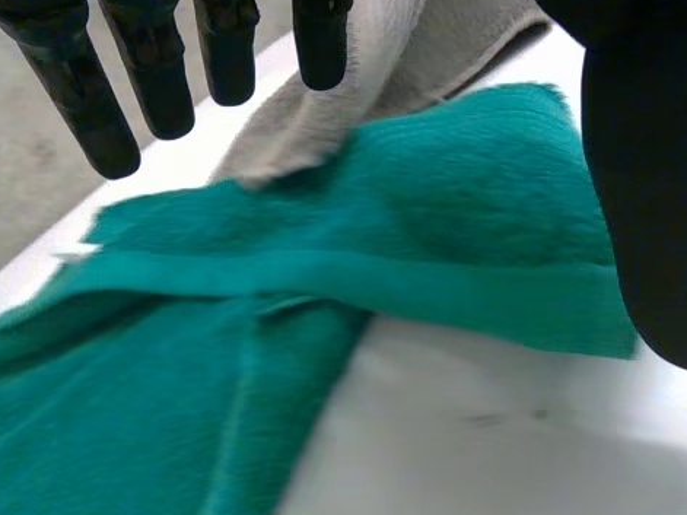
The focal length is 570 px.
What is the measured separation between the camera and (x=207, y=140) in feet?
2.01

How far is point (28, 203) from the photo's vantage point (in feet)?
2.24

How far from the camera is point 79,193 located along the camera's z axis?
726 millimetres

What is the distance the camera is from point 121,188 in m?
0.66

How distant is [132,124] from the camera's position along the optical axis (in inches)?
30.60
